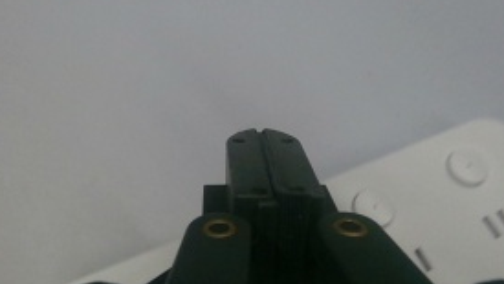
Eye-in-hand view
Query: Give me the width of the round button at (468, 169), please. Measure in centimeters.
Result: Roughly 1.4 centimetres.
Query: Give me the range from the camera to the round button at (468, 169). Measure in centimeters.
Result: Roughly 14.4 centimetres.
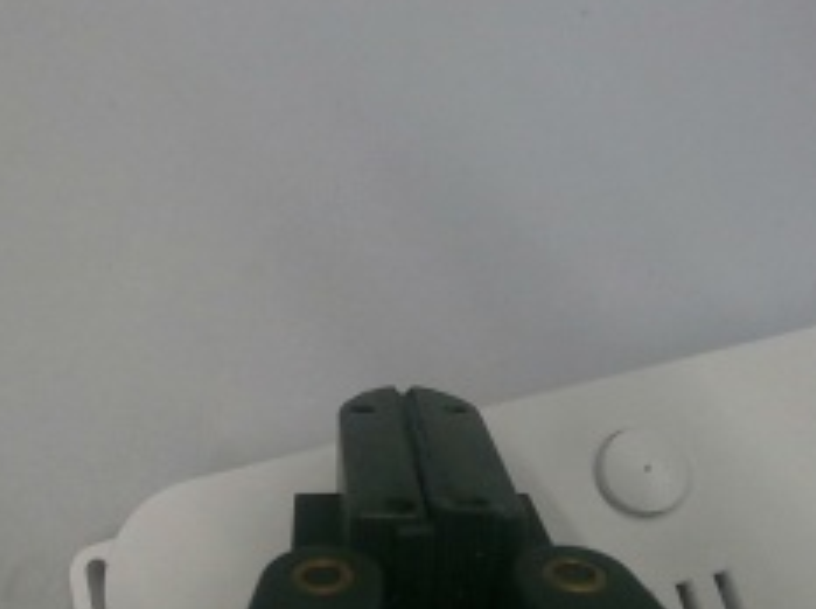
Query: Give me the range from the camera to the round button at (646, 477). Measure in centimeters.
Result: Roughly 12.3 centimetres.
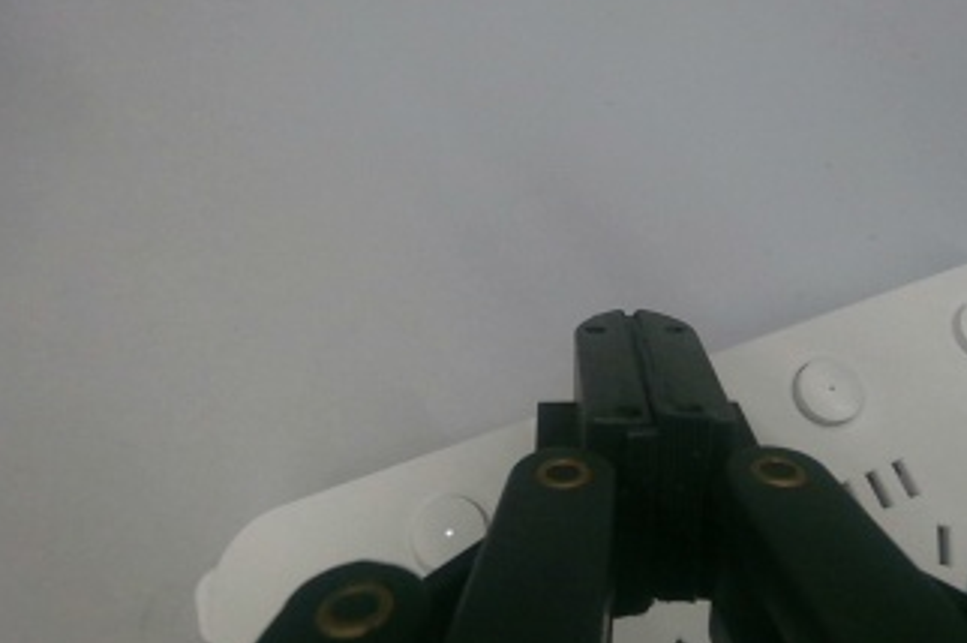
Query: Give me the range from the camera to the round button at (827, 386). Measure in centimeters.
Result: Roughly 14.2 centimetres.
